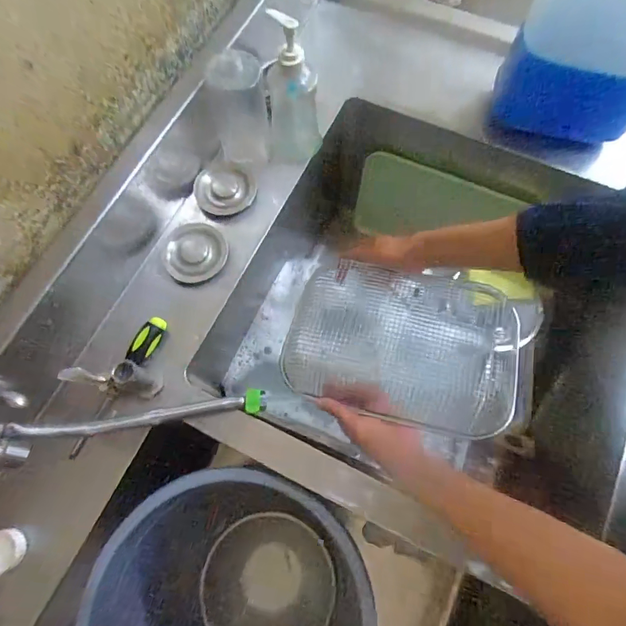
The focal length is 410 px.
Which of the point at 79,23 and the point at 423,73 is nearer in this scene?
the point at 79,23

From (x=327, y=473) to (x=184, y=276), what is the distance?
301mm

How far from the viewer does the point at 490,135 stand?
602 mm

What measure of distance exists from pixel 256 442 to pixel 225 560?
30.5 centimetres

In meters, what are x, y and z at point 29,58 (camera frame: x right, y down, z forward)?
(-0.244, -0.219, 0.350)

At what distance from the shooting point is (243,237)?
56.7cm

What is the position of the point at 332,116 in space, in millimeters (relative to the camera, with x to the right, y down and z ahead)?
(35, -359, 744)

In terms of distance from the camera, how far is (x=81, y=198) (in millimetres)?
474

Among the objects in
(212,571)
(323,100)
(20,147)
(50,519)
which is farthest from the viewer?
(323,100)

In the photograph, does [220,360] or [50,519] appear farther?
[220,360]

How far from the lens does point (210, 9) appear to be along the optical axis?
0.534m

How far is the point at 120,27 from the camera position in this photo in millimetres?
437

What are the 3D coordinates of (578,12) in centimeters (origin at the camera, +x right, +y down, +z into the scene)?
(29.4, -33.3, 45.0)

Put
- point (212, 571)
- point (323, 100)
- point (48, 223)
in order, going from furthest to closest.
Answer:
point (323, 100) → point (212, 571) → point (48, 223)

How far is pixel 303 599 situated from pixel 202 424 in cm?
37.7

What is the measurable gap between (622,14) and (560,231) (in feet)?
0.896

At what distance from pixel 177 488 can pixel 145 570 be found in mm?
221

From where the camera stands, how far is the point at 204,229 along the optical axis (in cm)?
55.4

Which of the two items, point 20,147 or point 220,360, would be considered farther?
point 220,360

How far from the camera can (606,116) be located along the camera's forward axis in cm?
53.6

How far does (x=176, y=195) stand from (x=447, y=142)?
1.386 ft

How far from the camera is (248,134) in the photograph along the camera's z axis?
63.5 centimetres

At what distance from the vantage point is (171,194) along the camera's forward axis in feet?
1.887
